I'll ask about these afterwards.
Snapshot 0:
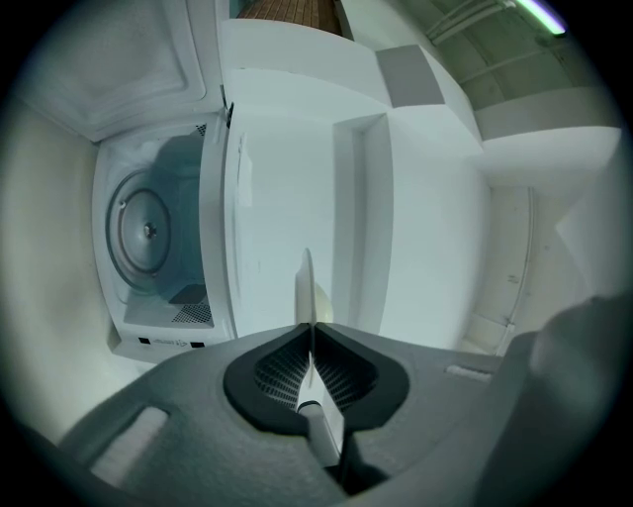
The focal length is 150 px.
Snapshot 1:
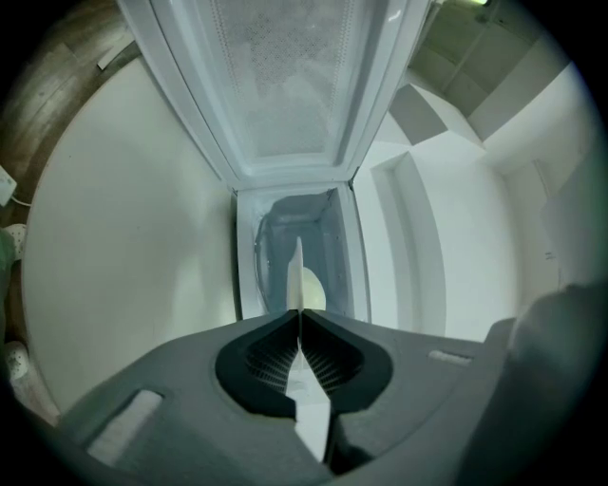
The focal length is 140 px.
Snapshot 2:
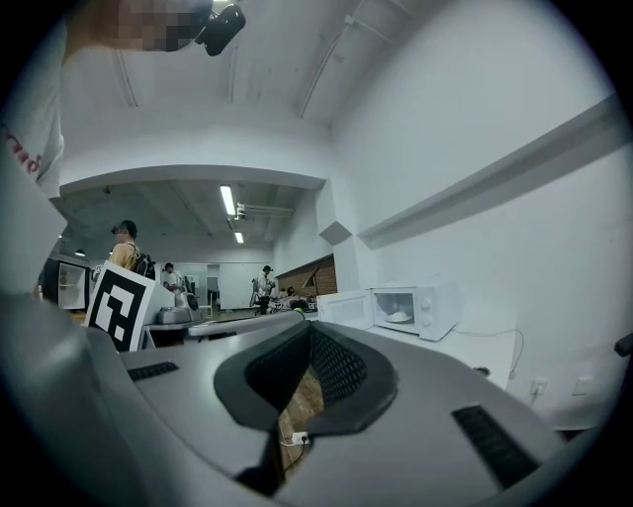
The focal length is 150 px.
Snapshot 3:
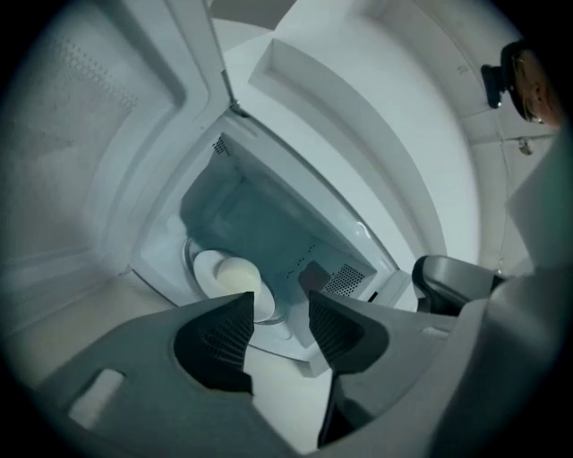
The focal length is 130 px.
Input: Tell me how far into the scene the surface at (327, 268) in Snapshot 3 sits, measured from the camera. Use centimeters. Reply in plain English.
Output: 29.0 centimetres from the camera.
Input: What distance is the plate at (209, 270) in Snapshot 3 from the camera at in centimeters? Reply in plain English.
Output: That's 18.4 centimetres.
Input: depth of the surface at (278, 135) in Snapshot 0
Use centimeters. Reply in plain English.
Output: It's 46.4 centimetres away.
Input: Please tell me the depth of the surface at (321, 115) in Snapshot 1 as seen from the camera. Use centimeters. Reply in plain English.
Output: Estimated at 14.2 centimetres.
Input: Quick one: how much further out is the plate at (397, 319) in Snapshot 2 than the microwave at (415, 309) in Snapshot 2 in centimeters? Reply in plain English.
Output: It's 12.8 centimetres deeper.
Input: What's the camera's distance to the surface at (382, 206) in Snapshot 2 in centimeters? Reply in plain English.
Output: It's roughly 105.5 centimetres from the lens.
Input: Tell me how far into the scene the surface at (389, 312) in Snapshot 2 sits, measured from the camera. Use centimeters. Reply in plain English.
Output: Maybe 94.0 centimetres.
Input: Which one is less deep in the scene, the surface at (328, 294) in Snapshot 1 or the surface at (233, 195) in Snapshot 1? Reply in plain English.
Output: The nearer one is the surface at (233, 195) in Snapshot 1.
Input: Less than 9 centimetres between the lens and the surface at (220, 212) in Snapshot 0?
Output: no
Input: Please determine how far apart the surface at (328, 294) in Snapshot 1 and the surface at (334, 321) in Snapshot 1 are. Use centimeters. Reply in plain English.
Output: Close to 41.2 centimetres.
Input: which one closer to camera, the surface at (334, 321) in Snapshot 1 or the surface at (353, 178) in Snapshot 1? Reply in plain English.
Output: Should be the surface at (334, 321) in Snapshot 1.
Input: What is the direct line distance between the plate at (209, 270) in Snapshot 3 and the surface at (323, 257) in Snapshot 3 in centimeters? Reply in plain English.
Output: Around 25.7 centimetres, point to point.
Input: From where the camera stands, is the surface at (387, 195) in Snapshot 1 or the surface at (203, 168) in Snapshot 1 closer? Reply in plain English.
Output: The surface at (203, 168) in Snapshot 1, it seems.
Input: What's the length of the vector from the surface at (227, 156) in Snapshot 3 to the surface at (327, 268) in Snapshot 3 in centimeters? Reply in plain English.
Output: My estimate is 28.9 centimetres.
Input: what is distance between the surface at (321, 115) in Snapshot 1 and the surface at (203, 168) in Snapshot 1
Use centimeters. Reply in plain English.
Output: approx 18.3 centimetres
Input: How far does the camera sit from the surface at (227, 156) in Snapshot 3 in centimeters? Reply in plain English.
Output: It's roughly 17.6 centimetres from the lens.
